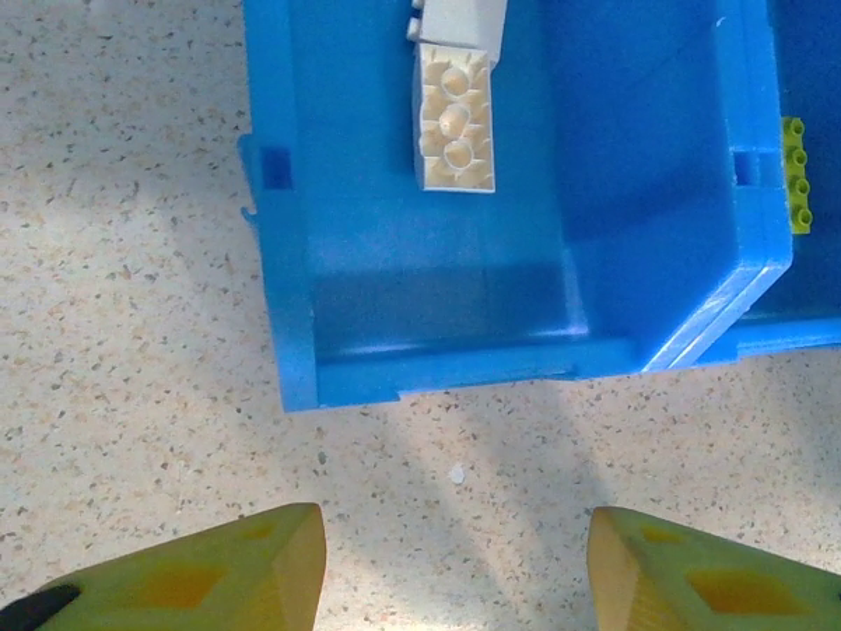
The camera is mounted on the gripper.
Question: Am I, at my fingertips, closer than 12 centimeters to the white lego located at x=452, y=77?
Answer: no

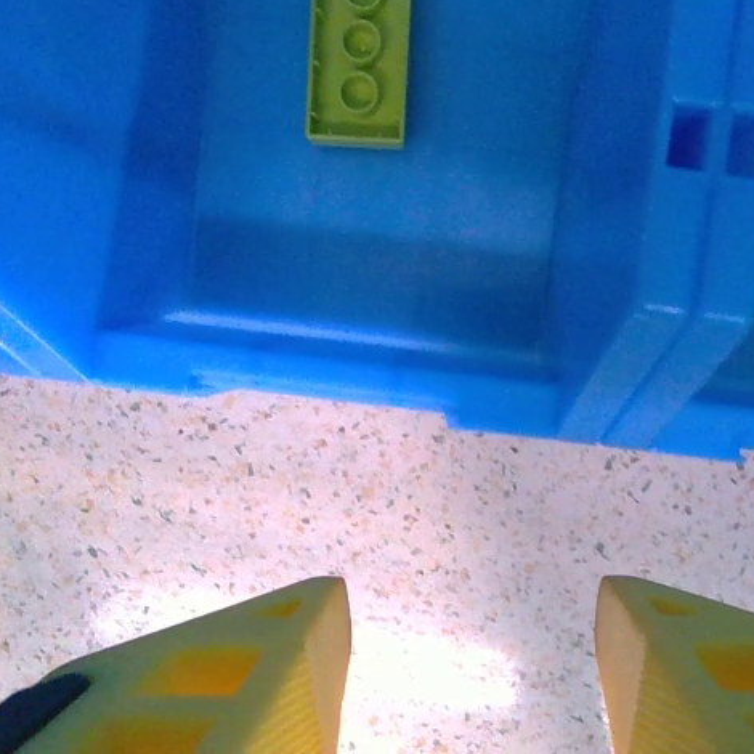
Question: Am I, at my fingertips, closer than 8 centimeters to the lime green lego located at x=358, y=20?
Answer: no

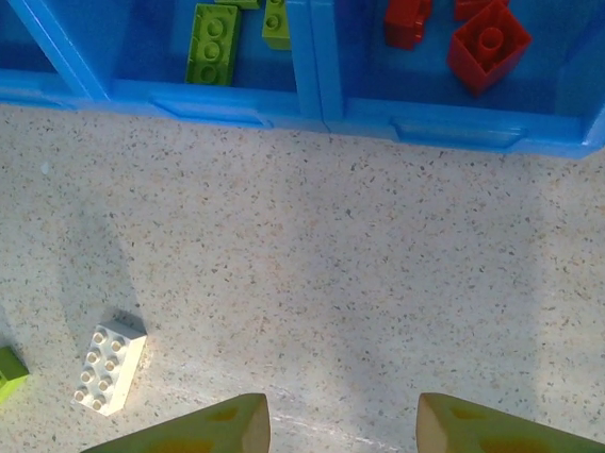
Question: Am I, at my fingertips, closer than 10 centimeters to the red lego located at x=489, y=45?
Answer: no

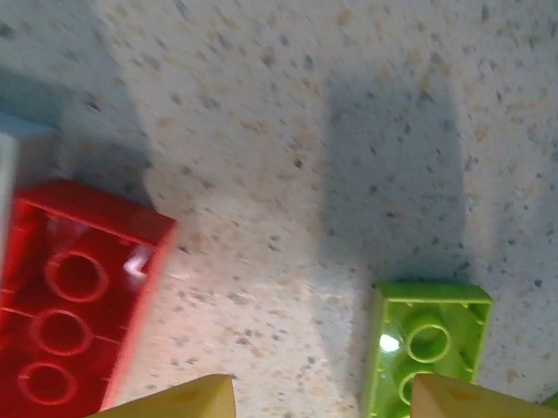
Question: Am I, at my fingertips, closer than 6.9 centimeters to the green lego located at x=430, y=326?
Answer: yes

